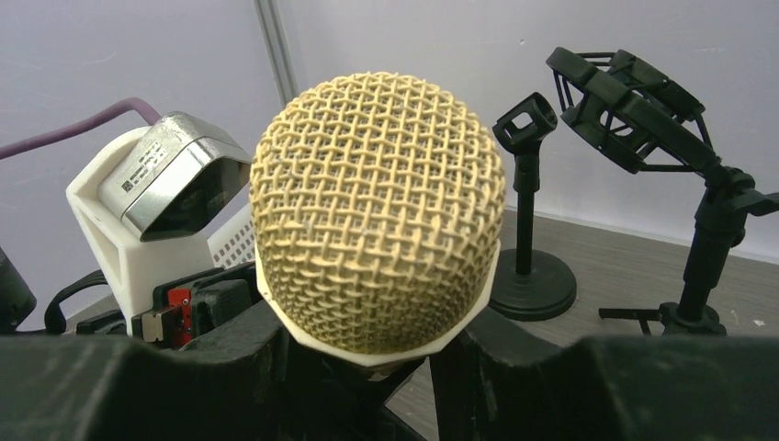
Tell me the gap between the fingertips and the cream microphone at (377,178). 0.084 meters
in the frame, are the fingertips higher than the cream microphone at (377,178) no
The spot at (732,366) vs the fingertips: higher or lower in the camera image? lower
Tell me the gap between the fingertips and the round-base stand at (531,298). 0.315 meters
